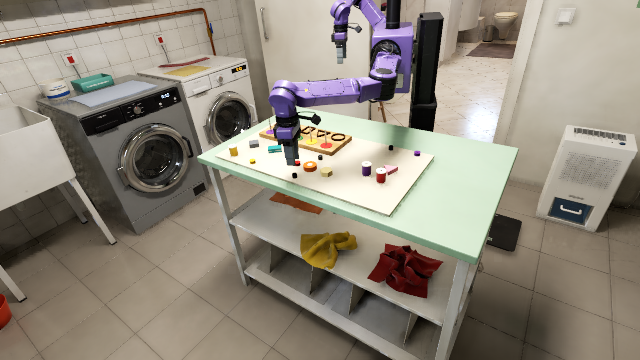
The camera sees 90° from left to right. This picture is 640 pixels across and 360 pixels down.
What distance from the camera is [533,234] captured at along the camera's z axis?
1.899 m

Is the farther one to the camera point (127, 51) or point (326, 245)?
point (127, 51)

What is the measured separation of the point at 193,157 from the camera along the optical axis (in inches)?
91.65

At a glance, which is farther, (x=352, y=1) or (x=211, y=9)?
(x=211, y=9)

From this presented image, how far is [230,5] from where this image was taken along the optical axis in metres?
2.980

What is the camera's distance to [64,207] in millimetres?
2303

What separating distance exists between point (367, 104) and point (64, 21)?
2125mm

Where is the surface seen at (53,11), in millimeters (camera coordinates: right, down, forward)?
(-1630, -1031, 1978)

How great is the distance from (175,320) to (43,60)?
1792 millimetres

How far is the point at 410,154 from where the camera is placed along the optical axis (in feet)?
3.823

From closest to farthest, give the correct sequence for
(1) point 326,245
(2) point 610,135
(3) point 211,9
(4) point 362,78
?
(4) point 362,78 < (1) point 326,245 < (2) point 610,135 < (3) point 211,9

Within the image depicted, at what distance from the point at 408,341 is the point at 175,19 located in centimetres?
278.6

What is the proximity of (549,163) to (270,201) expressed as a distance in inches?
74.26

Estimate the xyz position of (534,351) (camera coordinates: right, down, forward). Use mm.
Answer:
(893, 714, 1346)

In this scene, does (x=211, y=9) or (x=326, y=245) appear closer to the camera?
(x=326, y=245)

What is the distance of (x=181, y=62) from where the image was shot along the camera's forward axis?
2.565 metres

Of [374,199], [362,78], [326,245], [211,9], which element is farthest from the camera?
[211,9]

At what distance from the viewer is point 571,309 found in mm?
1490

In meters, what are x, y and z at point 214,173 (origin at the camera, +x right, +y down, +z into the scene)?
(-0.438, -0.027, 1.341)

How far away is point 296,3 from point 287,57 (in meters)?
0.422

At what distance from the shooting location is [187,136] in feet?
7.357

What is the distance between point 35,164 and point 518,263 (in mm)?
2553

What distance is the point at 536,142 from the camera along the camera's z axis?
2.149 metres
